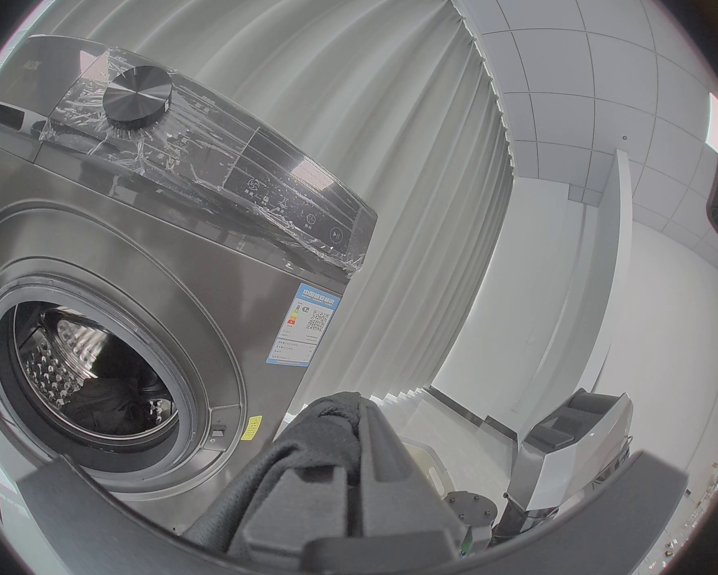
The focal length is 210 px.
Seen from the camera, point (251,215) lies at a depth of 17.1 cm.
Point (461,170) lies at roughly 117.6 cm from the camera.
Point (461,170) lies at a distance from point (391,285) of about 89.7 cm.
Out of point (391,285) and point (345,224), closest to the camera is point (345,224).
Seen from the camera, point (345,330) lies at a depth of 105.2 cm.
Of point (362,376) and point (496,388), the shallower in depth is point (362,376).
